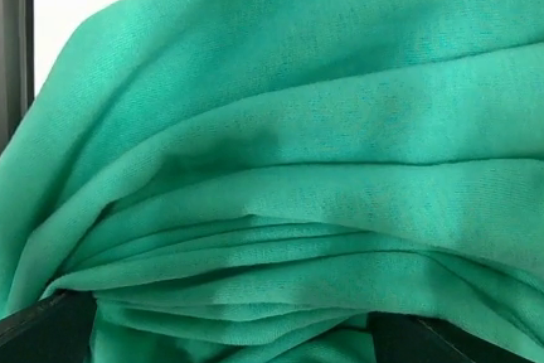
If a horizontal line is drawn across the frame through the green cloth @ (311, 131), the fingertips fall below it.
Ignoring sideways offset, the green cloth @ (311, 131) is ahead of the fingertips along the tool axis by 0.006 m.
